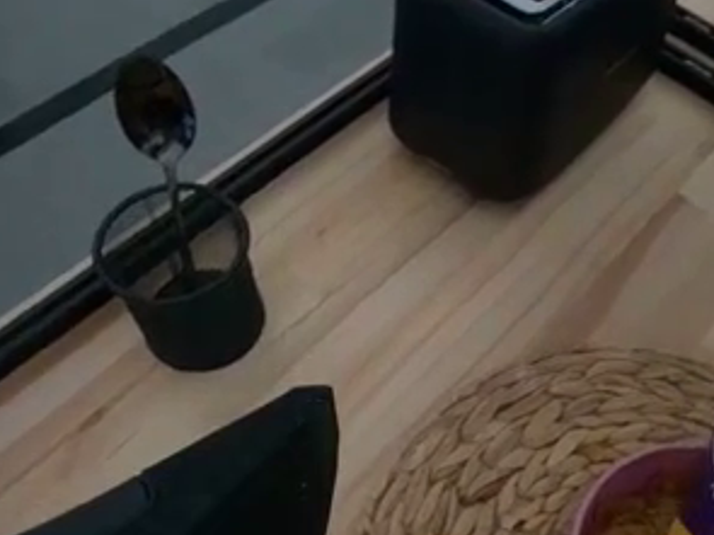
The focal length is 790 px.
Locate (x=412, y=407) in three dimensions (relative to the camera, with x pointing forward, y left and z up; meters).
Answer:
(0.534, -0.039, -0.096)

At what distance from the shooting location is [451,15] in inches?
20.16

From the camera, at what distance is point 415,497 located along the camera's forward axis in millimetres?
494

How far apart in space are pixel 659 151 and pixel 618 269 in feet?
0.448

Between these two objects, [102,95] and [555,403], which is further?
[102,95]

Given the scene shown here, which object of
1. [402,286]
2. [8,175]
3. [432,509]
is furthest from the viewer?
[8,175]

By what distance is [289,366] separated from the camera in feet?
1.822

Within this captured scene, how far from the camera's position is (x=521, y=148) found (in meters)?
0.562

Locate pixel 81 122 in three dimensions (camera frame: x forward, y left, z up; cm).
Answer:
(177.8, 56.1, 30.2)

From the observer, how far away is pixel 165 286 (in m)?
0.580

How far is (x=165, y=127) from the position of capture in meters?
0.490

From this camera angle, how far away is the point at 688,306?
56.8 centimetres

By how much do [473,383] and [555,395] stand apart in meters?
0.058

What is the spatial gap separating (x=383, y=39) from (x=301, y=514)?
1891 mm

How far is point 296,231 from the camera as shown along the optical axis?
618mm

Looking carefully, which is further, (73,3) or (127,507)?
(73,3)

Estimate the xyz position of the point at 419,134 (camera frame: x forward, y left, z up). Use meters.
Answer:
(0.623, -0.052, 0.105)

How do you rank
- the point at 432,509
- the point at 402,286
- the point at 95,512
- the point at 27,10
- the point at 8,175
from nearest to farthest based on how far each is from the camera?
1. the point at 95,512
2. the point at 432,509
3. the point at 402,286
4. the point at 8,175
5. the point at 27,10

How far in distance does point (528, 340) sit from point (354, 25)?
1.511 m

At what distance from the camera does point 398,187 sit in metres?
0.637

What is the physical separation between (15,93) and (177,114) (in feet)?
4.904

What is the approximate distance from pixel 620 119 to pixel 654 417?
28.8 cm

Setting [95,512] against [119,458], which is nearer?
[95,512]
